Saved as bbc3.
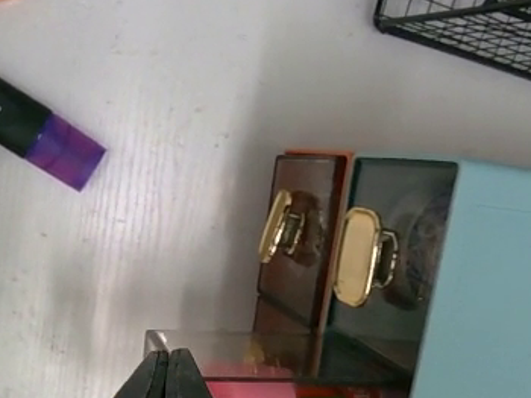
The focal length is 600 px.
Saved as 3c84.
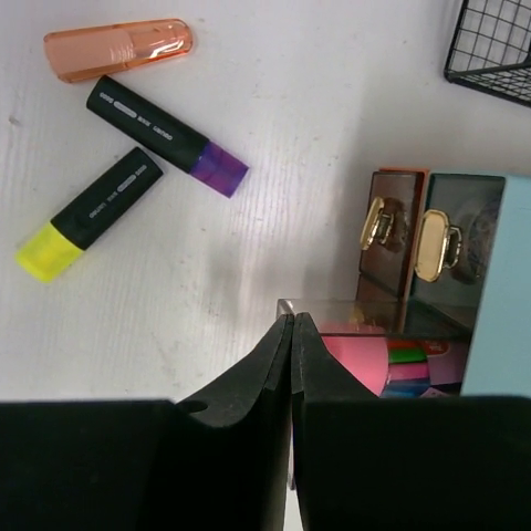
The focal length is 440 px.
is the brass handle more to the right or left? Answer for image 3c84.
Right

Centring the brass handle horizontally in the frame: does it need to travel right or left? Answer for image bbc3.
Left

